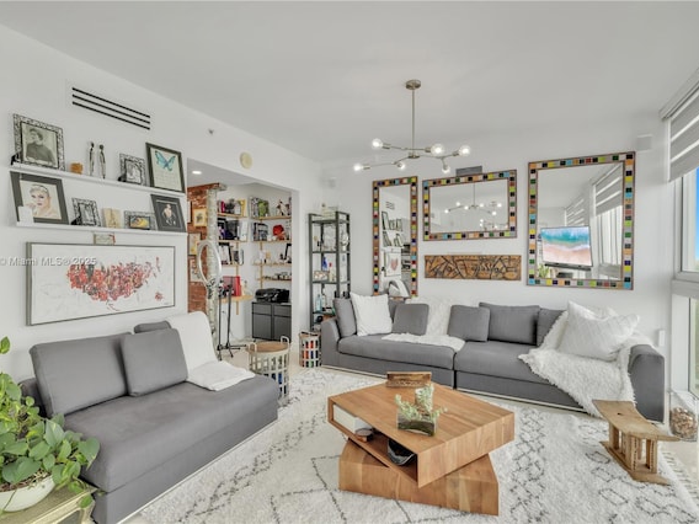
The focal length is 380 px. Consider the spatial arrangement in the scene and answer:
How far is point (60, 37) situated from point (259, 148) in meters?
2.17

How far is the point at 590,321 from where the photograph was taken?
11.3ft

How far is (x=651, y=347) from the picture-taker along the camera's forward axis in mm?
3116

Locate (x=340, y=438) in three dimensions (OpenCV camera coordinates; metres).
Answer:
(-0.07, 1.24, 2.69)

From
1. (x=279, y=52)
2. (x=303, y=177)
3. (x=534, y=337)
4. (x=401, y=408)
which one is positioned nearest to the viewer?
(x=401, y=408)

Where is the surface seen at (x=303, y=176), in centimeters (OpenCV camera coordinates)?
(-64, -117, 520)

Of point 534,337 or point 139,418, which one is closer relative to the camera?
point 139,418

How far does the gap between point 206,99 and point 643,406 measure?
432cm

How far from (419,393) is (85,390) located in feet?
6.46

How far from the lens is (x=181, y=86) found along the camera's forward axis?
3101mm

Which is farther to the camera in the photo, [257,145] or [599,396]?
[257,145]

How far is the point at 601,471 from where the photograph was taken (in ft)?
7.67

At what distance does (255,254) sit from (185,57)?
3632mm

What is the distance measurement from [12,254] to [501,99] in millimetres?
3911

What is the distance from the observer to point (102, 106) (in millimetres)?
2811

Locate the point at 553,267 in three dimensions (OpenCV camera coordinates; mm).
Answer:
(2202, 61, 4267)

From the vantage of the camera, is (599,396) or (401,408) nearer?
(401,408)

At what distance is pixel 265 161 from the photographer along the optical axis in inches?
177

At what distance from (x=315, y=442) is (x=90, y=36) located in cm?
307

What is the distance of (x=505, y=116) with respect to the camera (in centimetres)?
390

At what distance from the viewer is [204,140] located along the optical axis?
3.69 m

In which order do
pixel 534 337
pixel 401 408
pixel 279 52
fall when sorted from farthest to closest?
pixel 534 337
pixel 279 52
pixel 401 408

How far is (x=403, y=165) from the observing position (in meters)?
3.48
